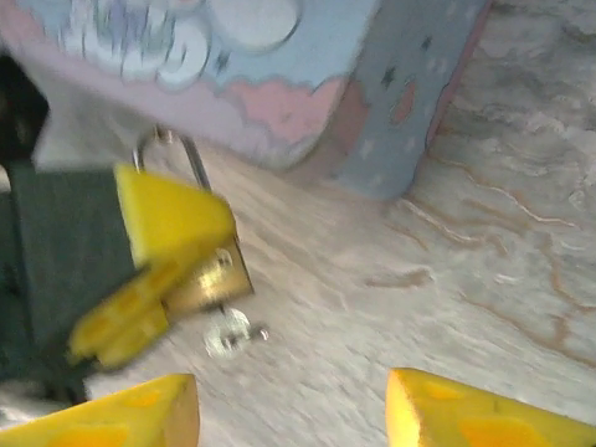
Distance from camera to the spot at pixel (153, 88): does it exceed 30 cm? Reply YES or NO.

NO

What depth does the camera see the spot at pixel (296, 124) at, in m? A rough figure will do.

0.11 m

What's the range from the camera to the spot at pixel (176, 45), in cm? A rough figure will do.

14 cm

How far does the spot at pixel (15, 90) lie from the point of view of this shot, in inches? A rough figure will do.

7 in

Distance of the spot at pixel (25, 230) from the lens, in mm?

139 mm

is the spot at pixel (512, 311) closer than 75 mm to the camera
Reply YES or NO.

NO

